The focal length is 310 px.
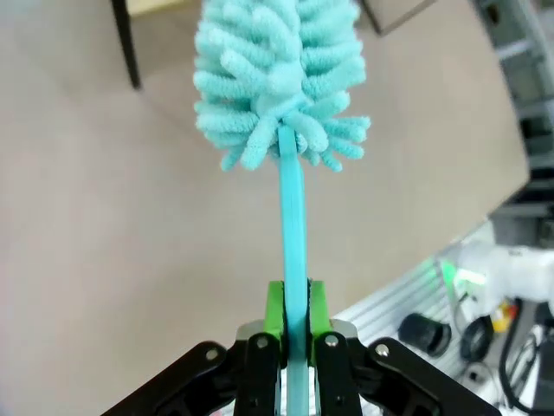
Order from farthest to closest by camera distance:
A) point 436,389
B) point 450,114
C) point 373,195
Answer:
point 450,114, point 373,195, point 436,389

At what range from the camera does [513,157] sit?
1.966ft

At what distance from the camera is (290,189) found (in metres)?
0.120

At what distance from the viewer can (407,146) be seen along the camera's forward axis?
480 millimetres

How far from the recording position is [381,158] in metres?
0.462

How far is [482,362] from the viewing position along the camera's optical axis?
0.748m

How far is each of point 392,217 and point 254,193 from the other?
224 millimetres

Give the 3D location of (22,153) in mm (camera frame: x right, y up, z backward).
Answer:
(-325, 75, -300)

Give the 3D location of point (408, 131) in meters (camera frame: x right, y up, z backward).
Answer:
(0.216, 0.135, -0.480)

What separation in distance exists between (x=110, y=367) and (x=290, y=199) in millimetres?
379

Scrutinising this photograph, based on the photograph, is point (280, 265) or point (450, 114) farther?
point (450, 114)

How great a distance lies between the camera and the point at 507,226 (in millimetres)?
1951

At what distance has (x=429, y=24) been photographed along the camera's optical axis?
508 millimetres

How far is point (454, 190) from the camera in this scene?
20.44 inches

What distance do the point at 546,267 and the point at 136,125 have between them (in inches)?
31.29

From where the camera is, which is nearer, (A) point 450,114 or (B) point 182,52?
(B) point 182,52

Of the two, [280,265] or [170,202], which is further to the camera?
[280,265]

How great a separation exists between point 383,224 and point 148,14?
46.2 centimetres

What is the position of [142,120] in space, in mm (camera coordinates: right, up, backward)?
(-168, 115, -353)

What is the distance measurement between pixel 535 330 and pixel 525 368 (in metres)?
0.135

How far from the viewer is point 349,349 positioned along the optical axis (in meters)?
0.099

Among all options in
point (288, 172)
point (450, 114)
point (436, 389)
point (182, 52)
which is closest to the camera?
point (436, 389)

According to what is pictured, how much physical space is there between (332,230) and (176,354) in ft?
0.898
